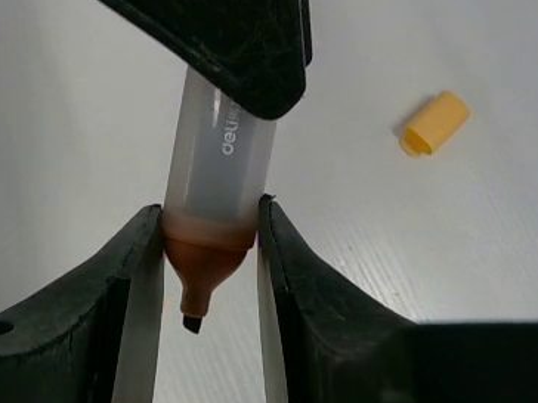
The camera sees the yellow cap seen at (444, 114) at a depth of three hundred fifty-eight millimetres.
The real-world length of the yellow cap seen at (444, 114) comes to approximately forty-four millimetres.
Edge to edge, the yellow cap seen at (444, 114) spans twenty-four millimetres.
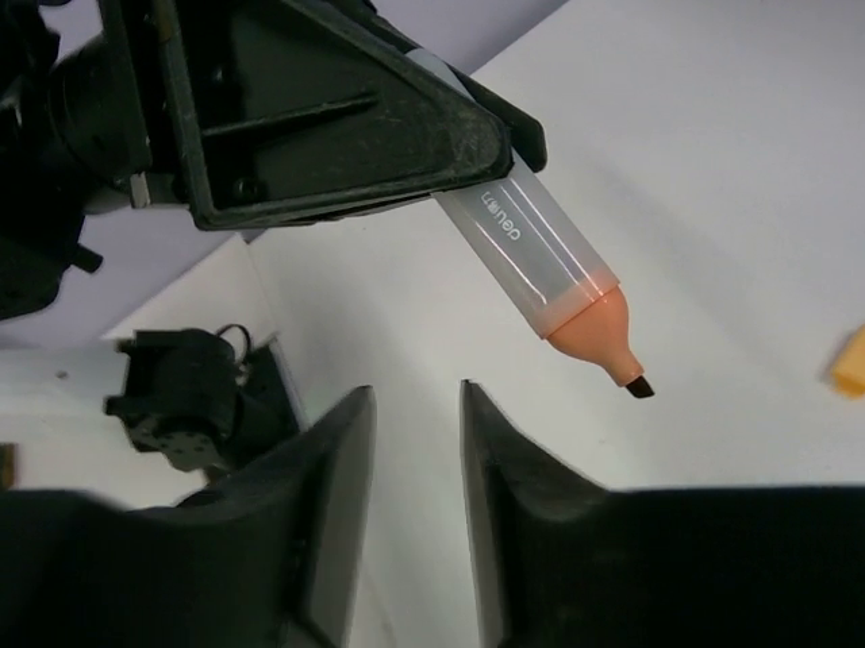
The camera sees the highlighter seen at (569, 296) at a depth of one hundred twenty-four millimetres.
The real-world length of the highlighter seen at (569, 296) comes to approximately sixty-seven millimetres.
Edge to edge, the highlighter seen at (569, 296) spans twenty-three millimetres.
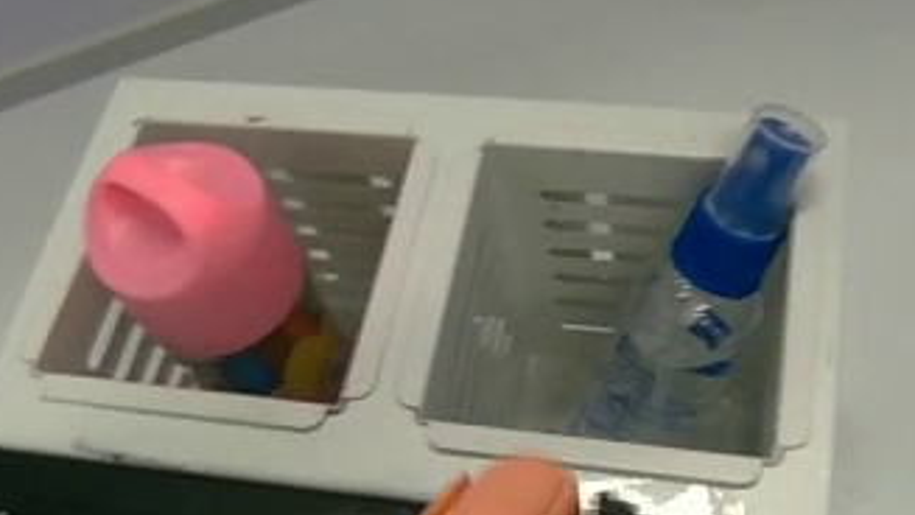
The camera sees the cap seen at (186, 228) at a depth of two hundred thirty-eight millimetres.
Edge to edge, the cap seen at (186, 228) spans fifty millimetres.
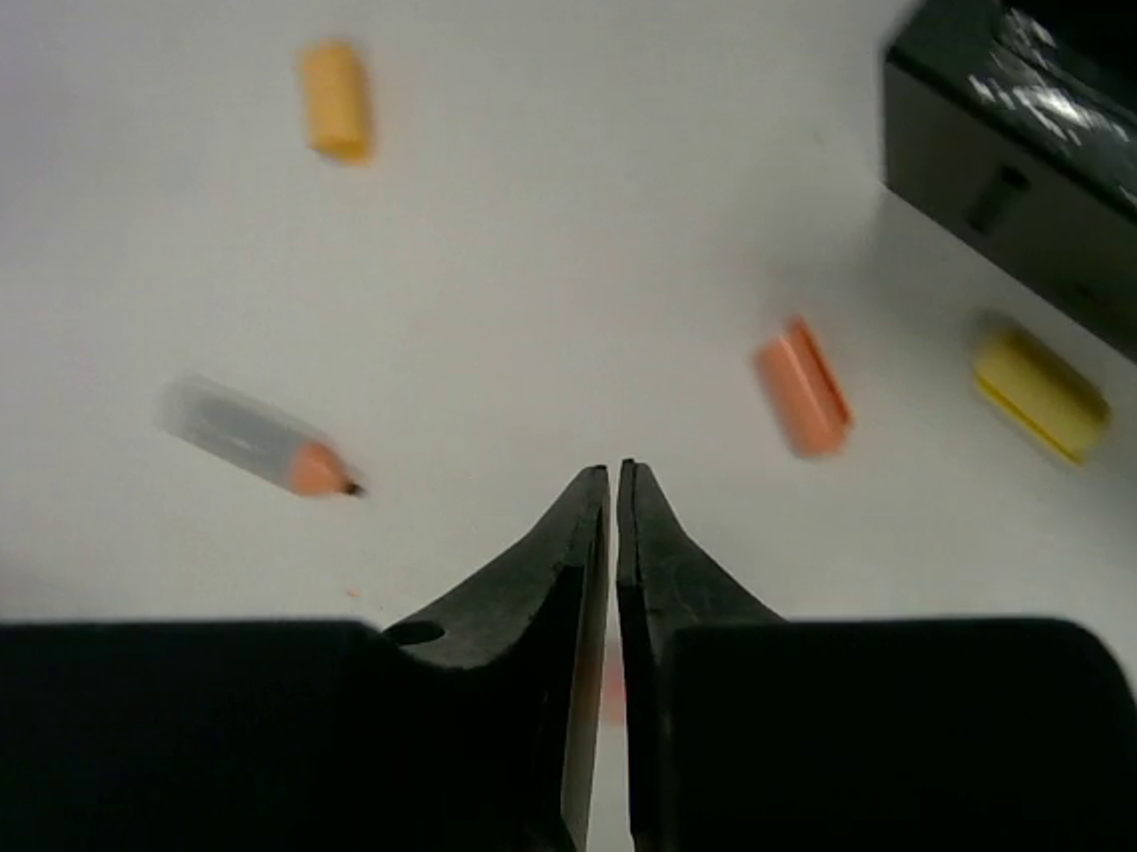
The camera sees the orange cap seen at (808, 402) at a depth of two hundred fifty-five millimetres.
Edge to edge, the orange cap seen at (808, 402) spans twenty-two millimetres.
